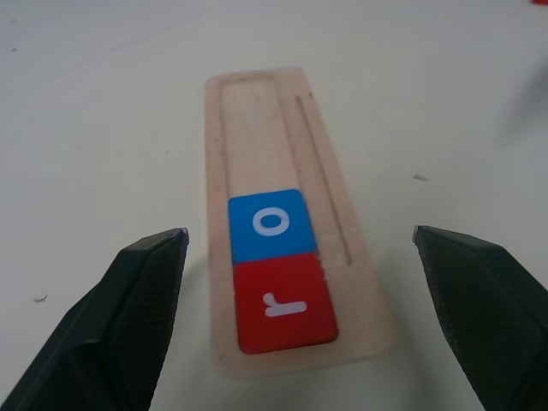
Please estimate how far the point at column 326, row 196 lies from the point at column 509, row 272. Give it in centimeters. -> 9.3 centimeters
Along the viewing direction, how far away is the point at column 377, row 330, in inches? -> Roughly 4.7 inches from the viewpoint.
